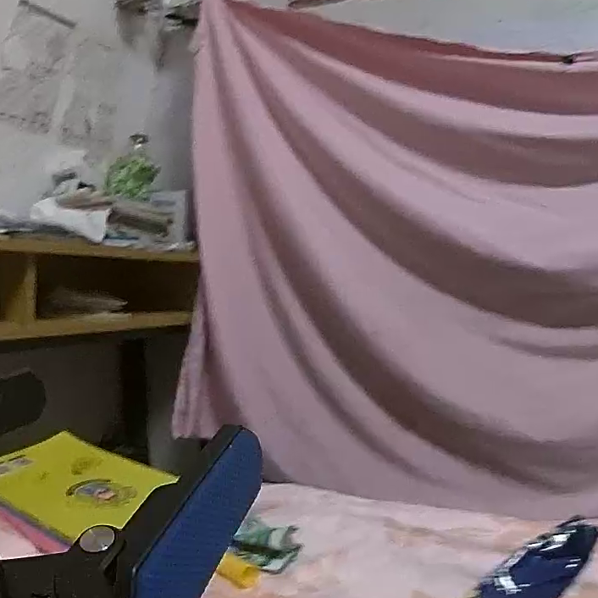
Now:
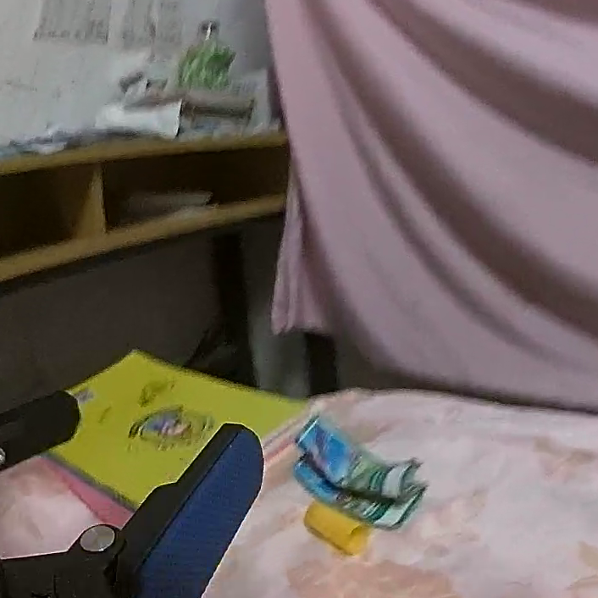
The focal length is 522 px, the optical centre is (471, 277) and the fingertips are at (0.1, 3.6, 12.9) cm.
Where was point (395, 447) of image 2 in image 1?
[279, 518]
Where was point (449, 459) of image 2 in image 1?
[320, 529]
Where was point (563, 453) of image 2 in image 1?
[405, 528]
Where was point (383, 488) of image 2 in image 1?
[268, 543]
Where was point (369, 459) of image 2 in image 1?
[259, 524]
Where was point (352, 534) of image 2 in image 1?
[245, 573]
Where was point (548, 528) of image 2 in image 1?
[391, 577]
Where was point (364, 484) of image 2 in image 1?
[255, 540]
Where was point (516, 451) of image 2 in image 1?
[371, 525]
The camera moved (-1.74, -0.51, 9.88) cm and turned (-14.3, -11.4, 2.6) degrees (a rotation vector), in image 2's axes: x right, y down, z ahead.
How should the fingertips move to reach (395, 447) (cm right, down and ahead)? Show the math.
Match in image 1: (279, 518)
Lens distortion: too large to triangulate
Depth ≈ 25.9 cm
Right of the camera ≈ -4.0 cm
Down from the camera ≈ 8.8 cm
Offset = (right, down, depth) - fingertips = (-4.0, 8.8, 25.9) - (0.1, 3.6, 12.9) = (-4.1, 5.2, 13.0) cm
Is that point where the fingertips would close? no
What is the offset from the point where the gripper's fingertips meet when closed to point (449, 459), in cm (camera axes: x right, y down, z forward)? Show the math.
Match in image 1: (320, 529)
Lens distortion: too large to triangulate
Depth ≈ 25.3 cm
Right of the camera ≈ -1.1 cm
Down from the camera ≈ 9.2 cm
Offset = (right, down, depth) - fingertips = (-1.1, 9.2, 25.3) - (0.1, 3.6, 12.9) = (-1.2, 5.6, 12.4) cm
Is that point where the fingertips would close? no
